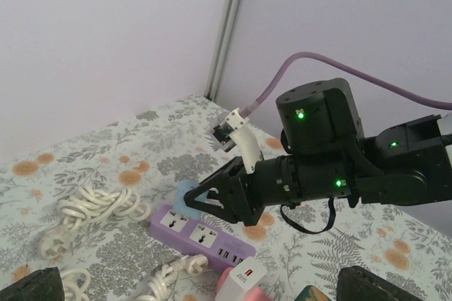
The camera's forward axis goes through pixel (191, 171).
Measured from the camera, what are the coordinates of the white charger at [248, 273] along x right, y down, z forward? Please use cm.
=> [6.5, 11.7, 35.9]
How would the fingertips need to move, in cm along the camera axes x right, y down, z forward, to reach the light blue plug? Give x, y, z.
=> [-0.8, -1.5, 35.0]
